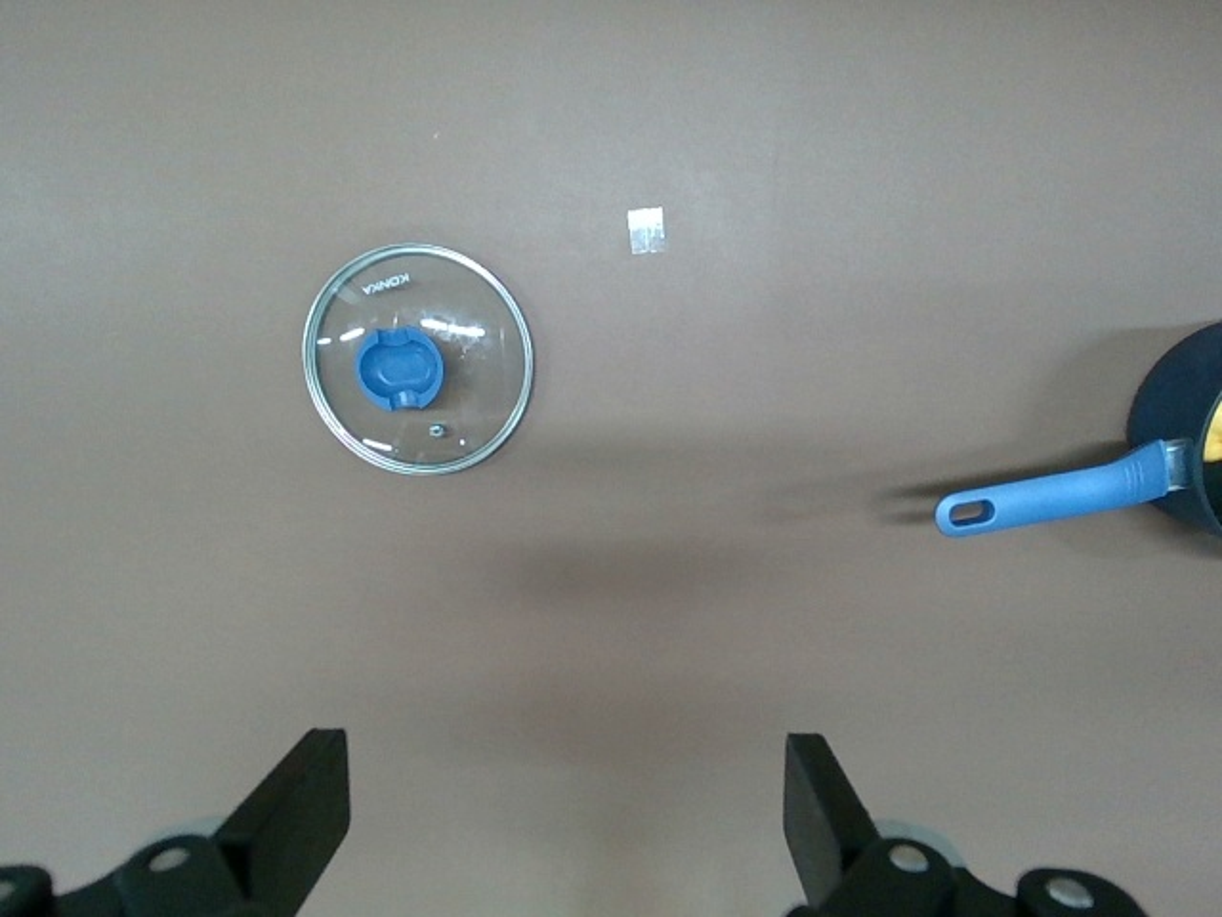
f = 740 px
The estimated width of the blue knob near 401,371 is 6 cm.
